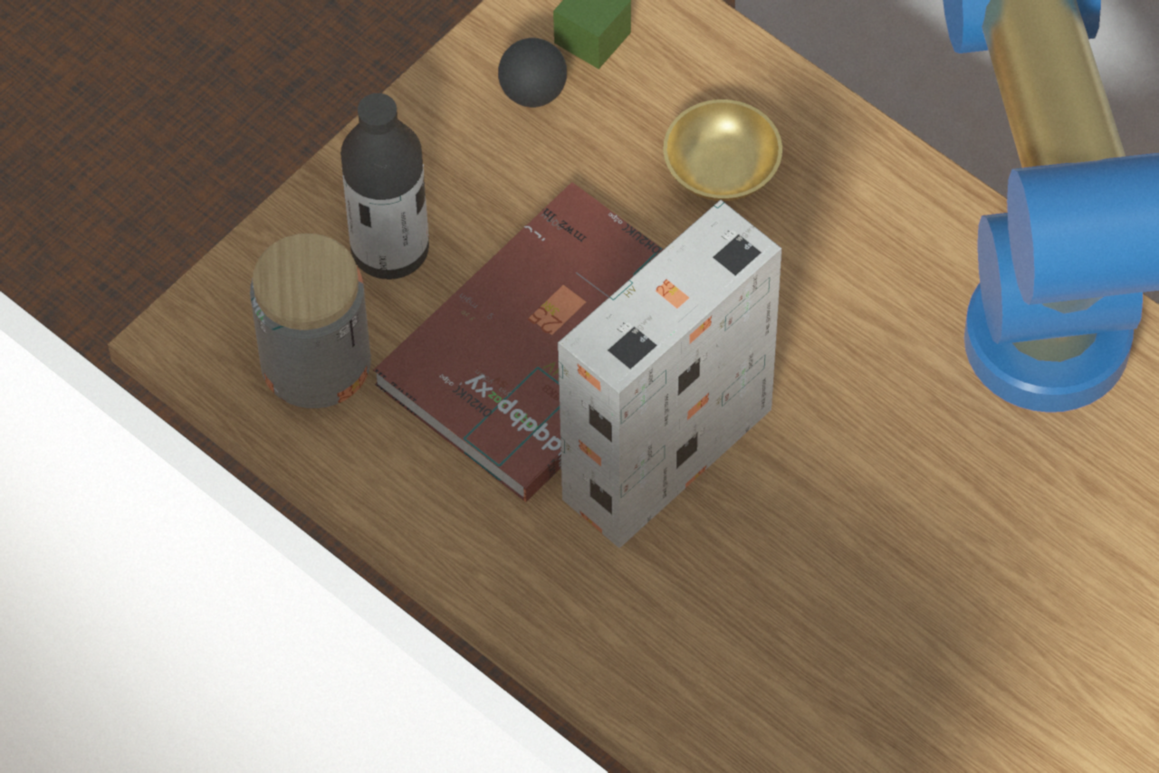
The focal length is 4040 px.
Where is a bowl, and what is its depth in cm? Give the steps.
Position in the image: (723, 149)
Edge pixels: (664, 150), (781, 150)
Apparent span = 781 - 664 = 117 px
True span ≈ 9.5 cm
Distance from the camera = focal length * true span / apparent span = 4040 * 9.5 / 117 = 328.0 cm
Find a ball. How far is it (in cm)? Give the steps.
Position in the image: (532, 72)
Edge pixels: (532, 38), (532, 107)
Apparent span = 107 - 38 = 69 px
True span ≈ 5.6 cm
Distance from the camera = focal length * true span / apparent span = 4040 * 5.6 / 69 = 327.9 cm
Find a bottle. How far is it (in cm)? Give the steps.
Position in the image: (385, 191)
Edge pixels: (344, 189), (424, 182)
Apparent span = sqrt((424 - 344)^2 + (189 - 182)^2) = 80 px
True span ≈ 6.2 cm
Distance from the camera = focal length * true span / apparent span = 4040 * 6.2 / 80 = 313.1 cm
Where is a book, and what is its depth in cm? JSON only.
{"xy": [512, 338], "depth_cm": 316.9}
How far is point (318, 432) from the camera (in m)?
3.154
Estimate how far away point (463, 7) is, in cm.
417.2
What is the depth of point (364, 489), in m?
3.128
